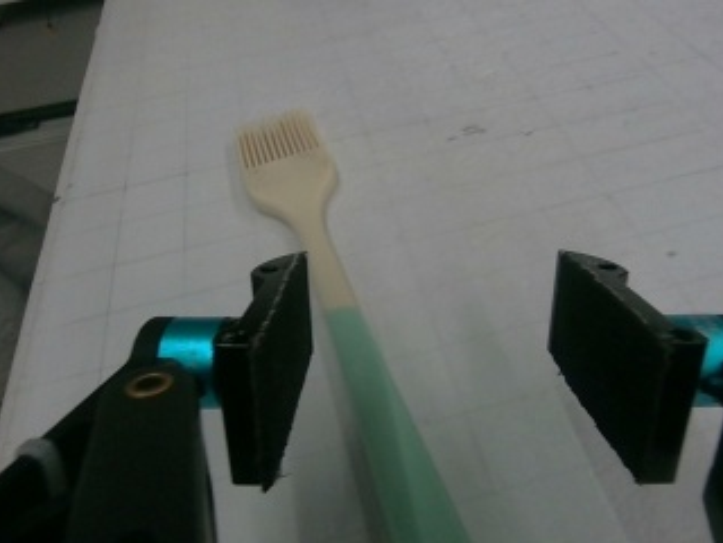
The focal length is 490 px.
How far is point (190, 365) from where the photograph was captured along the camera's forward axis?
75 millimetres

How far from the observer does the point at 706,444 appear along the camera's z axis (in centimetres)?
9.2

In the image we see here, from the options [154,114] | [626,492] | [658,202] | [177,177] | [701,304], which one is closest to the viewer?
[626,492]

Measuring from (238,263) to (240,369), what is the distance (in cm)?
9.7

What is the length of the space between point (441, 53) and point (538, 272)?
13.2 centimetres

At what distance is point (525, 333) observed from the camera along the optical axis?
135 mm

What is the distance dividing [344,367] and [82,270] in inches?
3.93

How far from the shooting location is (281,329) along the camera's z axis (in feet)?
0.28

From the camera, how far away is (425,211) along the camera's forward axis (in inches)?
6.59

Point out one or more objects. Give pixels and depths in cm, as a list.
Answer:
- pastry brush [340,295]: 15.0 cm

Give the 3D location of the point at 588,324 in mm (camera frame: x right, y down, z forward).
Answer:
(40, 9, 86)

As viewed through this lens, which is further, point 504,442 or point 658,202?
point 658,202

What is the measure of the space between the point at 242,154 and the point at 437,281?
0.315 feet

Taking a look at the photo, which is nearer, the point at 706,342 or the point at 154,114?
the point at 706,342

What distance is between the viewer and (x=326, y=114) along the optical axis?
208 millimetres

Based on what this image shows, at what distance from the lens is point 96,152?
210mm

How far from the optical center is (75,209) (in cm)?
18.9

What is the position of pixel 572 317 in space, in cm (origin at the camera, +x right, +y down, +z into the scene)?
(4.0, 0.9, 9.1)
